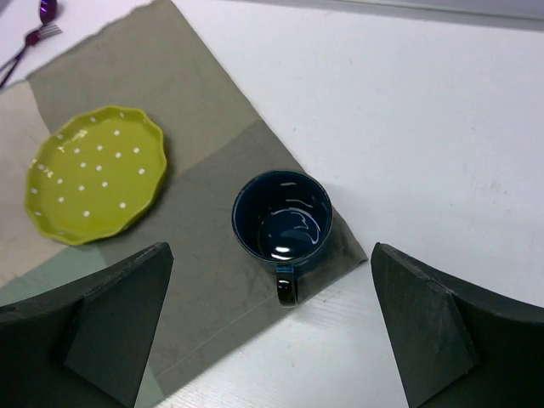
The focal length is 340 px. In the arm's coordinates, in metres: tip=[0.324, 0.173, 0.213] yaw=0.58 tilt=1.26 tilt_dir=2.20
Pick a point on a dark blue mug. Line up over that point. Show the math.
Dark blue mug: pixel (282, 210)
Spot straight below the gripper: (297, 295)
Offset right in the picture ≈ -0.018 m
Offset up in the picture ≈ 0.100 m
Picture right, in the arm's axes = (cos(yaw), sin(yaw)) = (cos(0.58), sin(0.58)) = (0.836, 0.548)
Picture up, in the arm's axes = (-sin(yaw), cos(yaw)) = (-0.548, 0.836)
Move = offset right × picture right + offset up × picture up = -0.018 × (0.836, 0.548) + 0.100 × (-0.548, 0.836) = (-0.070, 0.074) m
New position = tip + move = (0.324, 0.173) + (-0.070, 0.074) = (0.254, 0.247) m
Distance to move = √((-0.070)² + 0.074²) = 0.102 m
Lined up before moving (within 0.02 m)? 0.102 ≥ 0.02, so no
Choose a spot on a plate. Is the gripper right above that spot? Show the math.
Plate: pixel (95, 176)
Spot straight below the gripper: (297, 295)
Offset right in the picture ≈ -0.263 m
Offset up in the picture ≈ 0.164 m
Picture right, in the arm's axes = (cos(yaw), sin(yaw)) = (cos(0.58), sin(0.58)) = (0.836, 0.548)
Picture up, in the arm's axes = (-sin(yaw), cos(yaw)) = (-0.548, 0.836)
Move = offset right × picture right + offset up × picture up = -0.263 × (0.836, 0.548) + 0.164 × (-0.548, 0.836) = (-0.310, -0.007) m
New position = tip + move = (0.324, 0.173) + (-0.310, -0.007) = (0.014, 0.166) m
Distance to move = √((-0.310)² + (-0.007)²) = 0.310 m
Lined up (within 0.02 m)? 0.310 ≥ 0.02, so no
